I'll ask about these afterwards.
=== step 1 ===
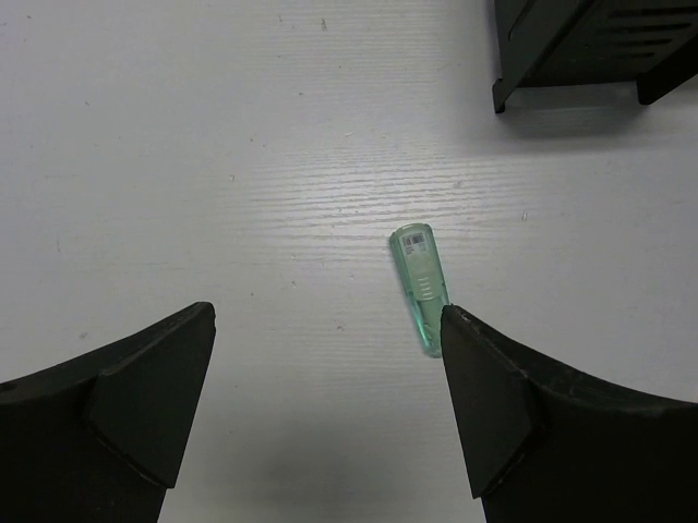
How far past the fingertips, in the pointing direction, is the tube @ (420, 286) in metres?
Approximately 0.079 m
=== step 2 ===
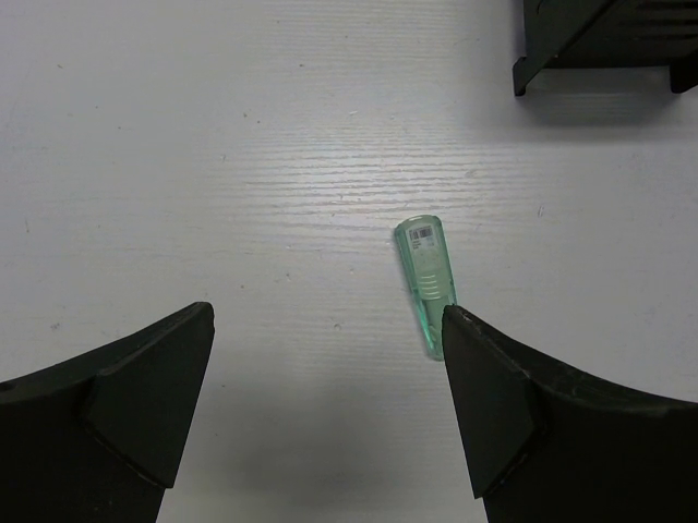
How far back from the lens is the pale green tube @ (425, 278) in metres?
Approximately 0.246 m
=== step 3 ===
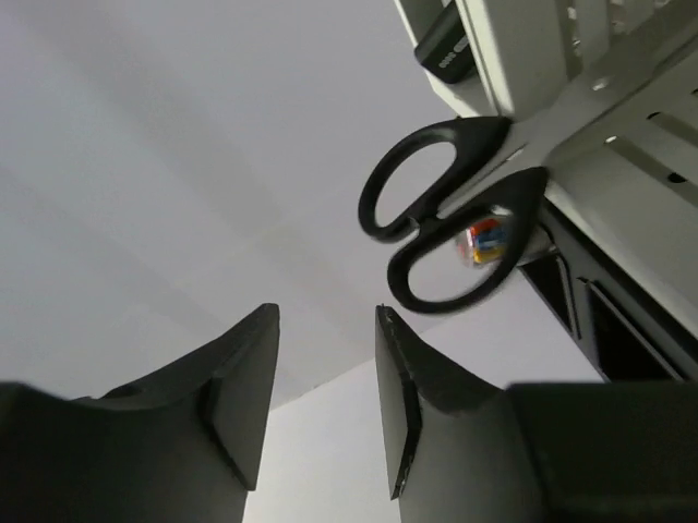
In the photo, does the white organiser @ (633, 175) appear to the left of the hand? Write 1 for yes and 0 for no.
0
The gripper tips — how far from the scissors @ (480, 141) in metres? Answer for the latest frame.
Approximately 0.078 m
